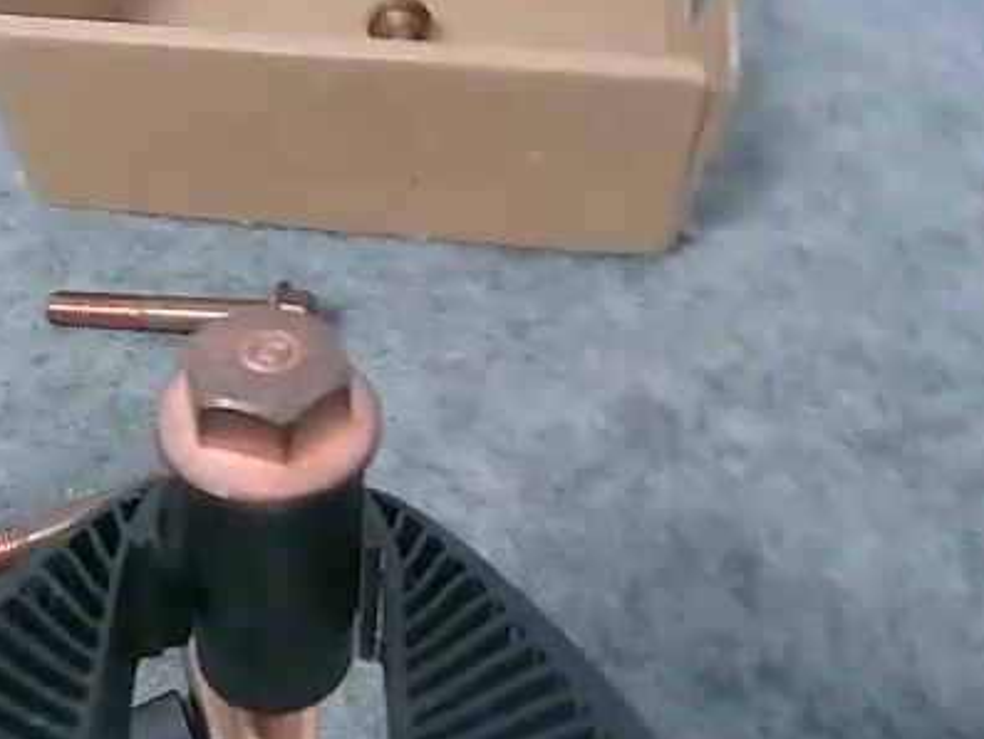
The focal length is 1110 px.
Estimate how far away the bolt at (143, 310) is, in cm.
31.2
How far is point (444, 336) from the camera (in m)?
0.301
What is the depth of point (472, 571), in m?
0.109
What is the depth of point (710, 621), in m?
0.250
